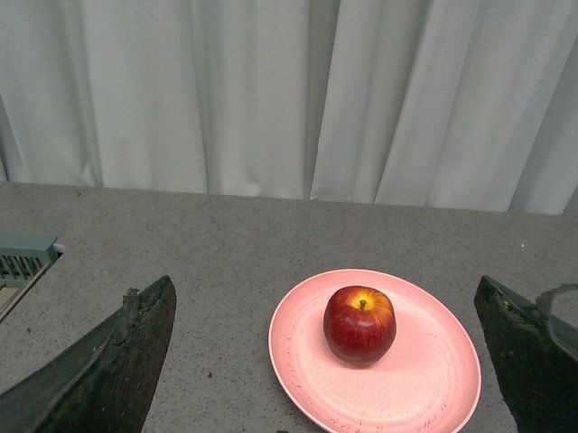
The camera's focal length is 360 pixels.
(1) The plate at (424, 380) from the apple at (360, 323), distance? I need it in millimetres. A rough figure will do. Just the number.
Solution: 104
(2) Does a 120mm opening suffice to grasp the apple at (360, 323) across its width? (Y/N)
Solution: Y.
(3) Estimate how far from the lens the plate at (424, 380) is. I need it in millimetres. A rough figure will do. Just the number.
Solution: 382
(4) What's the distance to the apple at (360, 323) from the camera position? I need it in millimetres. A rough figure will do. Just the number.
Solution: 355
